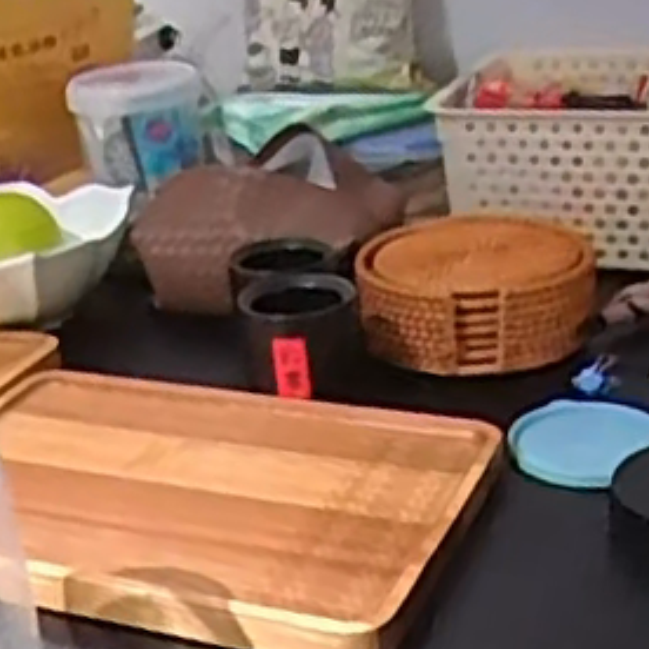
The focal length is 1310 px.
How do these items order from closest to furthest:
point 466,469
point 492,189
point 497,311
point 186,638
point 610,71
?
point 186,638
point 466,469
point 497,311
point 492,189
point 610,71

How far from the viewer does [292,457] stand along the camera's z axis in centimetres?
68.7

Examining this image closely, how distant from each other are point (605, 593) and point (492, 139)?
417 mm

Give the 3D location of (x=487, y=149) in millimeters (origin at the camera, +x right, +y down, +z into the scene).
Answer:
(113, -121, 913)

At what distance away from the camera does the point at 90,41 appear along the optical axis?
101.0 centimetres

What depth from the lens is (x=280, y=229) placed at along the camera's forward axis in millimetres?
868

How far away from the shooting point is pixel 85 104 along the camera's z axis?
0.946 metres

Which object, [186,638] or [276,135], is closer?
[186,638]

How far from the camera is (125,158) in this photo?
96.2cm

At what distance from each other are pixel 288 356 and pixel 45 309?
22.6 cm

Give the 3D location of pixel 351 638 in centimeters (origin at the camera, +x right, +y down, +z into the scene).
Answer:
(1.1, 12.8, 52.9)

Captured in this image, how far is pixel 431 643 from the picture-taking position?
21.54 inches

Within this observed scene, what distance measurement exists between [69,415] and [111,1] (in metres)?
0.390

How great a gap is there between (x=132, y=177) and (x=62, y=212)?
0.060 m

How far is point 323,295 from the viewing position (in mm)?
752

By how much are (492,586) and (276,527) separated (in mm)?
107

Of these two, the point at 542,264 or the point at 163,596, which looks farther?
the point at 542,264

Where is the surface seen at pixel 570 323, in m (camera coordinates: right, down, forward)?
(0.145, 0.000, 0.780)

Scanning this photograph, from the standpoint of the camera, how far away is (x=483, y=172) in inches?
36.29

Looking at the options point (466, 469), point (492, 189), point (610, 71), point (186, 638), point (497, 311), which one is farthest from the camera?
point (610, 71)

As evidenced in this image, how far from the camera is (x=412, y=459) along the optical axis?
668mm

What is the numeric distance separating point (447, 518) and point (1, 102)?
546 mm

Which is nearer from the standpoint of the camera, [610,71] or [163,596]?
[163,596]
